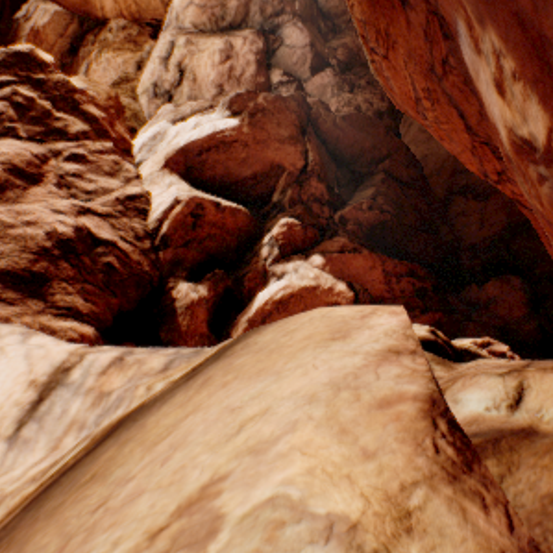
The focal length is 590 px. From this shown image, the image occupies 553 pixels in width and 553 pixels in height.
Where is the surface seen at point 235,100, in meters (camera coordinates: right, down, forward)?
(-1.44, -6.59, 21.75)

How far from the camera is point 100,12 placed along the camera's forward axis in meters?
39.0

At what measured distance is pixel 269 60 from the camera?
3257 cm

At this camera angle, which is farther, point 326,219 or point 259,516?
point 326,219

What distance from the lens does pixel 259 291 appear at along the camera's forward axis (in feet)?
65.8

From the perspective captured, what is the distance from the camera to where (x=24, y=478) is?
15.7 feet

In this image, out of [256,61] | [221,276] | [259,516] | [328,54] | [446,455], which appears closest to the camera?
[259,516]

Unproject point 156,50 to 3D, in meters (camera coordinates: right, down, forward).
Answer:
(-6.39, -12.34, 31.99)

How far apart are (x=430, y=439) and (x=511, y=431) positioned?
330 centimetres

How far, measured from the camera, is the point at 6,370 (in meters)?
6.04

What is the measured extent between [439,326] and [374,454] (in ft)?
57.3

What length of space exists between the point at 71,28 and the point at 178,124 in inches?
1039

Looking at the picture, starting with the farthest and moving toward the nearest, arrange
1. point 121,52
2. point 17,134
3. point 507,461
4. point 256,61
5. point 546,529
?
point 121,52 > point 256,61 > point 17,134 > point 507,461 > point 546,529

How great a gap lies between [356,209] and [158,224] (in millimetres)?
7036

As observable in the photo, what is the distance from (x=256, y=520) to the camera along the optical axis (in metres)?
2.53

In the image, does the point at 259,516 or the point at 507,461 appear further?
the point at 507,461

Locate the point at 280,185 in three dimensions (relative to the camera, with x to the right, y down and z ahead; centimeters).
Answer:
(22, -342, 2179)

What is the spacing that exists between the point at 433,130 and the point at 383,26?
225 cm

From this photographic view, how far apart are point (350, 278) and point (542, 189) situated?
1303cm

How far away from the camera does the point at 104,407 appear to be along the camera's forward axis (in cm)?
519

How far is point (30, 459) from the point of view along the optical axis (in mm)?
5074

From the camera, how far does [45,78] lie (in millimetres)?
23531
